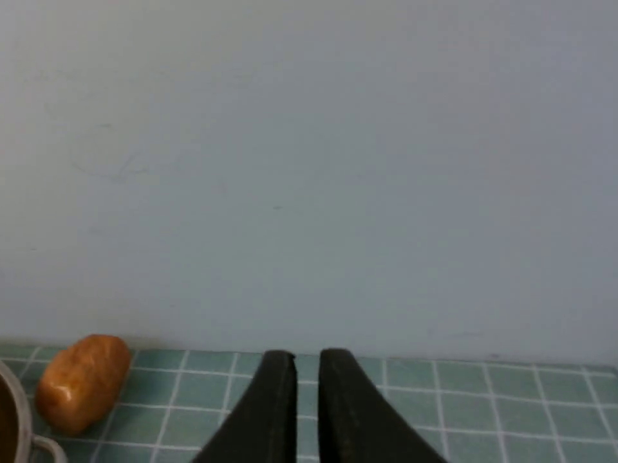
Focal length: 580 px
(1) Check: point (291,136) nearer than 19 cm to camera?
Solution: nope
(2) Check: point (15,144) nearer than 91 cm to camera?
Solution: yep
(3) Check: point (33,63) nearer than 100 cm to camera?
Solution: yep
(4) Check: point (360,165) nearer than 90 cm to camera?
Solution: yep
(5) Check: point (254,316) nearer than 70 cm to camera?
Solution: yep
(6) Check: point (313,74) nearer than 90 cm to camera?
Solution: yep
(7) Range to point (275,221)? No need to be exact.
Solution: 46 cm
